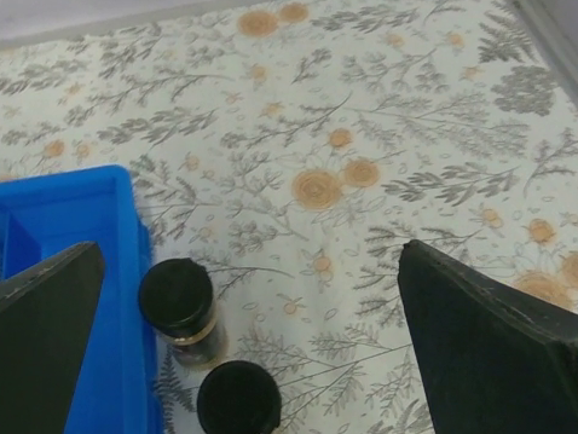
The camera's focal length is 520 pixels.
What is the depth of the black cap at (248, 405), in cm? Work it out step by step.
True span ≈ 4.0 cm
Edge pixels: (197, 405), (281, 405)
Span in the image = 281 − 197 = 84 px
Distance = focal length × true span / span in the image = 520 × 4.0 / 84 = 24.8 cm
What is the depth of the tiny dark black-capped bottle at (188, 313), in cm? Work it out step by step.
True span ≈ 3.6 cm
Edge pixels: (150, 323), (217, 306)
Span in the image = √((217 − 150)² + (323 − 306)²) = 69 px
Distance = focal length × true span / span in the image = 520 × 3.6 / 69 = 27.1 cm
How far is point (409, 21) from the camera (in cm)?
52.5
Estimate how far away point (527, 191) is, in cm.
41.9
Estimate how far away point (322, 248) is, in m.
0.40
